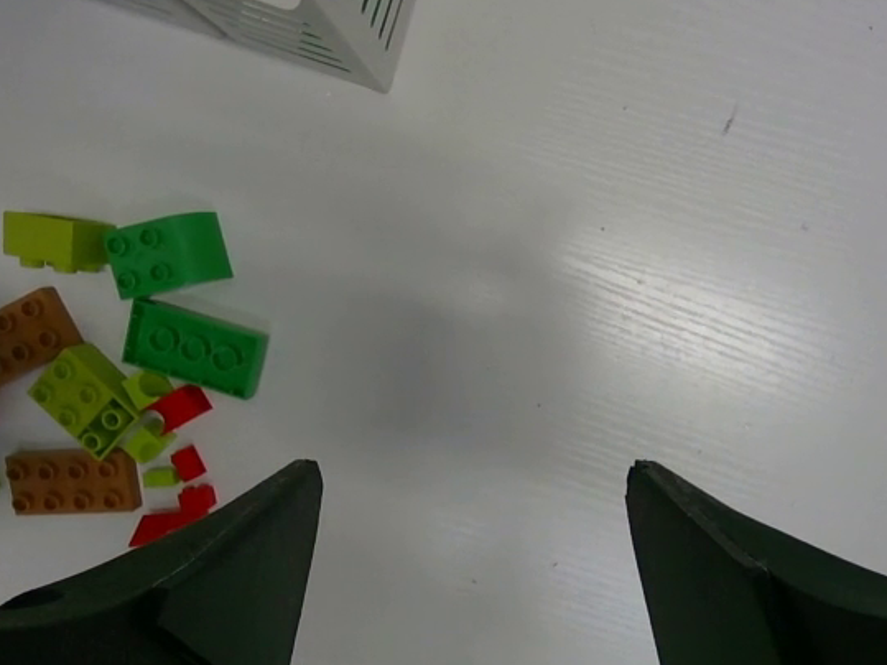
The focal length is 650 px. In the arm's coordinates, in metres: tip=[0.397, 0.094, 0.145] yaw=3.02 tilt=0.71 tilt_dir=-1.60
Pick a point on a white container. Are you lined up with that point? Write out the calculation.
White container: at (338, 25)
Spot straight below the gripper: (504, 373)
Gap right in the image ≈ -0.051 m
Gap up in the image ≈ 0.128 m
Image right, in the arm's axes = (cos(yaw), sin(yaw)) = (cos(3.02), sin(3.02)) = (-0.993, 0.121)
Image up, in the arm's axes = (-sin(yaw), cos(yaw)) = (-0.121, -0.993)
Move = gap right * image right + gap up * image up = -0.051 * (-0.993, 0.121) + 0.128 * (-0.121, -0.993) = (0.035, -0.133) m
Goal = tip + move = (0.397, 0.094) + (0.035, -0.133) = (0.432, -0.039) m
Distance to move = sqrt(0.035^2 + (-0.133)^2) = 0.138 m
Lined up (within 0.02 m)? 0.138 >= 0.02, so no
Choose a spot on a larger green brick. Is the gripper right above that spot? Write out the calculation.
Larger green brick: at (193, 346)
Spot straight below the gripper: (504, 373)
Gap right in the image ≈ -0.148 m
Gap up in the image ≈ 0.014 m
Image right, in the arm's axes = (cos(yaw), sin(yaw)) = (cos(3.02), sin(3.02)) = (-0.993, 0.121)
Image up, in the arm's axes = (-sin(yaw), cos(yaw)) = (-0.121, -0.993)
Move = gap right * image right + gap up * image up = -0.148 * (-0.993, 0.121) + 0.014 * (-0.121, -0.993) = (0.145, -0.032) m
Goal = tip + move = (0.397, 0.094) + (0.145, -0.032) = (0.542, 0.062) m
Distance to move = sqrt(0.145^2 + (-0.032)^2) = 0.148 m
Lined up (within 0.02 m)? 0.148 >= 0.02, so no
